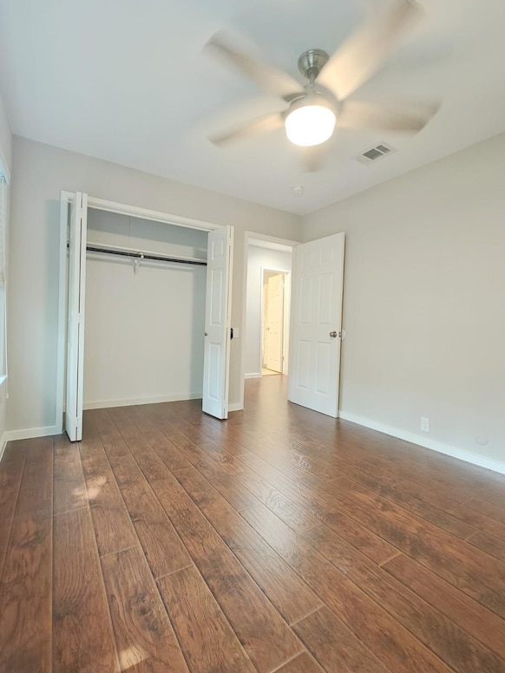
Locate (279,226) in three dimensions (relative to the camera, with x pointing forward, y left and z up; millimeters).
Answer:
(4488, -375, 1514)

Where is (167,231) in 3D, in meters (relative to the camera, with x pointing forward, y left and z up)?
(4.41, 1.16, 1.42)

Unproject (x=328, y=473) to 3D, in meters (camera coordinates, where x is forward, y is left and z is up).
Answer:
(2.52, -0.58, -1.05)

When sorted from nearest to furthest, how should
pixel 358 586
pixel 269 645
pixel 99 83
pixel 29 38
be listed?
pixel 269 645 → pixel 358 586 → pixel 29 38 → pixel 99 83

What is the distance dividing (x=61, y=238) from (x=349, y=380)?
3404mm

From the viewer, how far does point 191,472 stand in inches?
97.5

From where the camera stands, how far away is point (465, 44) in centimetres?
180

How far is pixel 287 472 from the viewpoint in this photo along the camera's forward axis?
2.53 meters

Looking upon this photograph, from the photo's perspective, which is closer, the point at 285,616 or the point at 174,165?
the point at 285,616

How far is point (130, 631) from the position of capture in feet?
3.97

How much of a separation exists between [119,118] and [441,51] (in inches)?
87.8

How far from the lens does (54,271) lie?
121 inches

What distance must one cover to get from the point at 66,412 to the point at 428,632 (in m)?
3.18

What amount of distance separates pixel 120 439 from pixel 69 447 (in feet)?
1.36

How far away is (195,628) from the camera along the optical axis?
1236 millimetres

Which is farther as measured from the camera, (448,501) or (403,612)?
(448,501)

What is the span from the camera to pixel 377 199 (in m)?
3.62

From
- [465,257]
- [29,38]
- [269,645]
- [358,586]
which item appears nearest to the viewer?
[269,645]

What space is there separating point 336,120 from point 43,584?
9.74 feet

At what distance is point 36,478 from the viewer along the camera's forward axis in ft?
7.52

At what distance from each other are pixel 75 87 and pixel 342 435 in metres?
3.66

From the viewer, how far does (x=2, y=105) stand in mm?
2337

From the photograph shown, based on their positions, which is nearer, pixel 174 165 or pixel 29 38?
pixel 29 38
